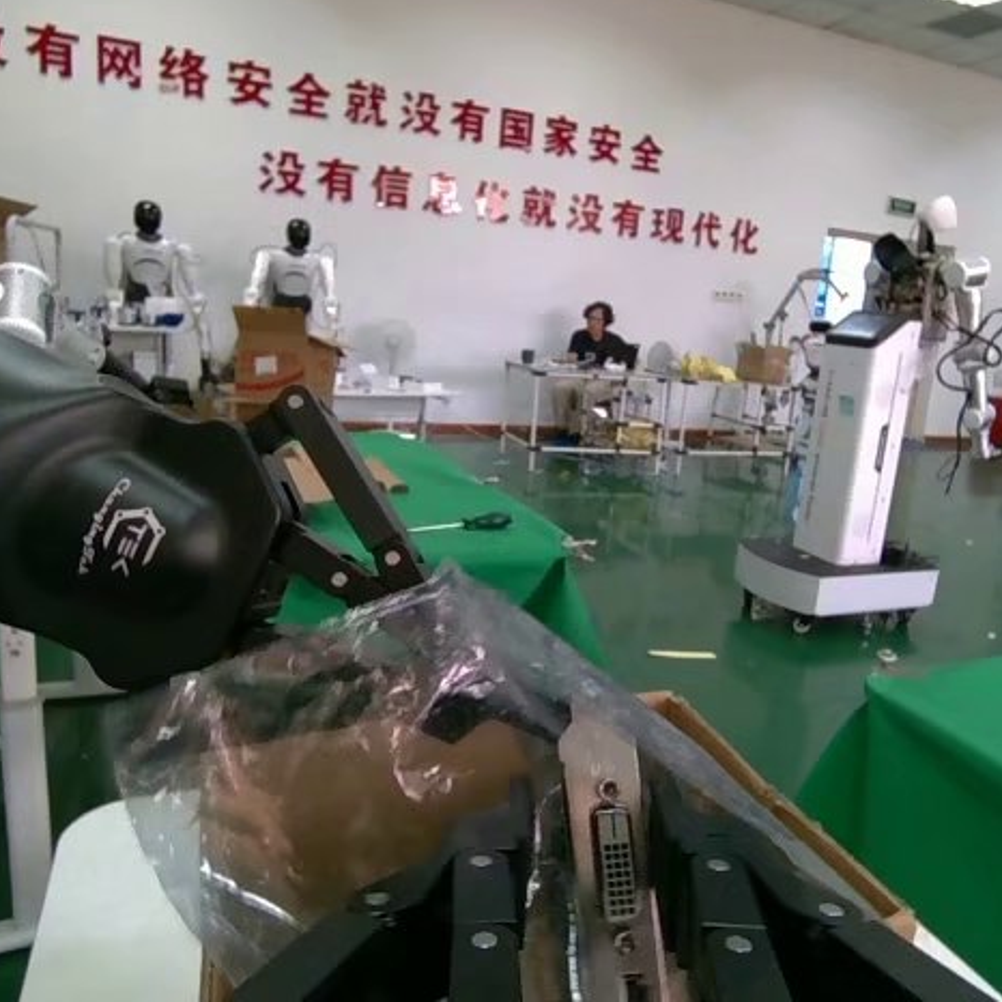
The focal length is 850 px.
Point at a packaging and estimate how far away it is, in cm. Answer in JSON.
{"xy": [274, 351], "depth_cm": 338.1}
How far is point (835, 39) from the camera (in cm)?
649.0
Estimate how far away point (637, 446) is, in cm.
590.8
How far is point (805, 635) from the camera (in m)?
3.139
